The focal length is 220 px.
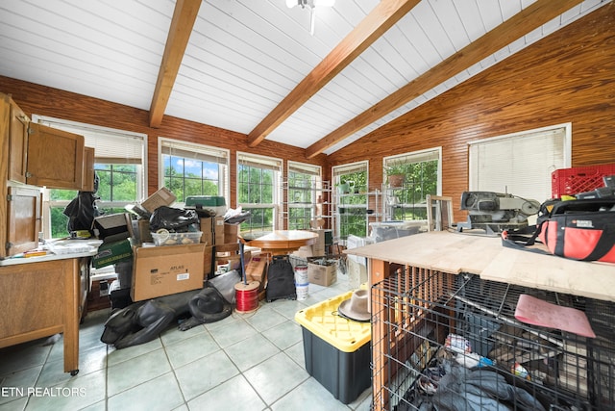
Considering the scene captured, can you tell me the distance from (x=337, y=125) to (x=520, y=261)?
372 centimetres

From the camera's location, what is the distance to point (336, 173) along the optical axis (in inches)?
205

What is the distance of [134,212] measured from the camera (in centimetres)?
230

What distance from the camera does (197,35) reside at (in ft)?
6.74

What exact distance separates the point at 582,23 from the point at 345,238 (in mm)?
4454

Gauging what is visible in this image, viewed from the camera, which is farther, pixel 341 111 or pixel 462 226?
pixel 341 111

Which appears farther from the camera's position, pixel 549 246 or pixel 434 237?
pixel 434 237

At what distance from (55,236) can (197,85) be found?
2316 millimetres

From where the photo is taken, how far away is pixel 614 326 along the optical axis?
2.94ft

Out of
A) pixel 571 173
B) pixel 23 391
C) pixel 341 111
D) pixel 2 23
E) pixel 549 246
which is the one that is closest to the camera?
pixel 549 246

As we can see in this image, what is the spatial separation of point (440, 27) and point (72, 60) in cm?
373

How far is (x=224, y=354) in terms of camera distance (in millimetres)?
1670

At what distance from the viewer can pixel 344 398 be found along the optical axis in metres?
1.25

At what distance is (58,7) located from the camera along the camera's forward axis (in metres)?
1.64

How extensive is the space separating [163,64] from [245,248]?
2398mm

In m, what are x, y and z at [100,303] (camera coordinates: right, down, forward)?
(-2.36, 1.12, 2.51)

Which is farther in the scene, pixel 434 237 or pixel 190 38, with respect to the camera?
pixel 190 38

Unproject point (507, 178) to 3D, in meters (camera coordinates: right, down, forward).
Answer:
(2.75, -0.37, 3.01)

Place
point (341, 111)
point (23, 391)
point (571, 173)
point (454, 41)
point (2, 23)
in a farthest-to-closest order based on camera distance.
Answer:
point (341, 111) → point (454, 41) → point (571, 173) → point (2, 23) → point (23, 391)

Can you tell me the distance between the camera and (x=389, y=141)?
420cm

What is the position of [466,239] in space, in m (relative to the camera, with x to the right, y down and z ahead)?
(0.99, 0.21, 1.37)

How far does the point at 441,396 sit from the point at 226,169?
3.56 metres

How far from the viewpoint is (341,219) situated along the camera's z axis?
5.16 metres
